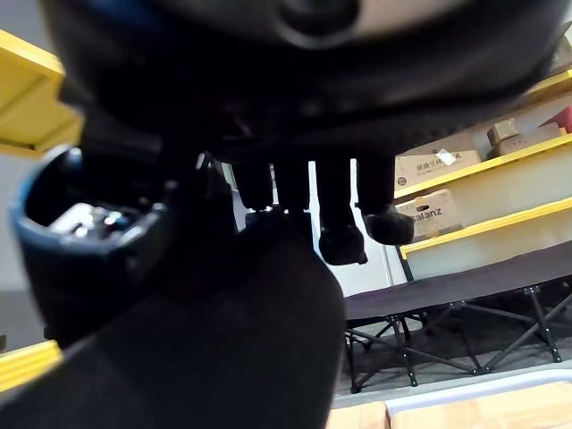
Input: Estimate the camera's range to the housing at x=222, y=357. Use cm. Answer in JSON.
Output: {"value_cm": 5.3}
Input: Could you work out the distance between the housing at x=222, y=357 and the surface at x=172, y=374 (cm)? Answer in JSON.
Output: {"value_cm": 0.9}
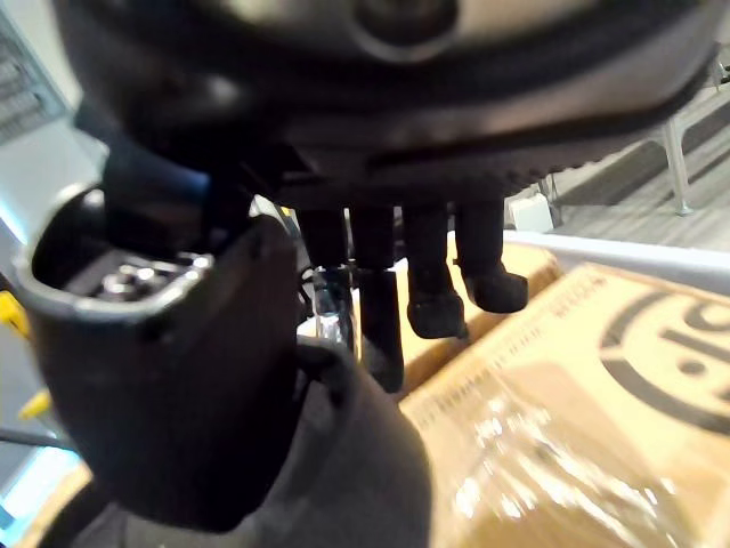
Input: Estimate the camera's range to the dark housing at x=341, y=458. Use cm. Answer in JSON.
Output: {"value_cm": 6.0}
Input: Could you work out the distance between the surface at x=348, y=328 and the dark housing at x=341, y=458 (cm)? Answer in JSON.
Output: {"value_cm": 4.7}
